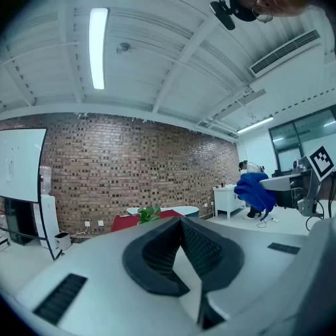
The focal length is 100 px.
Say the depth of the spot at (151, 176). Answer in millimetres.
2809 millimetres
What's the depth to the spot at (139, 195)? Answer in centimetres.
259.3 centimetres
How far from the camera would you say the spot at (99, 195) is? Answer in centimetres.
222.3 centimetres
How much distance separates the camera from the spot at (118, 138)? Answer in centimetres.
262.5 centimetres
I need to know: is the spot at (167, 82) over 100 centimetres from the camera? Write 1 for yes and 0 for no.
1
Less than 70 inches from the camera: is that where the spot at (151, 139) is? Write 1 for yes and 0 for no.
0
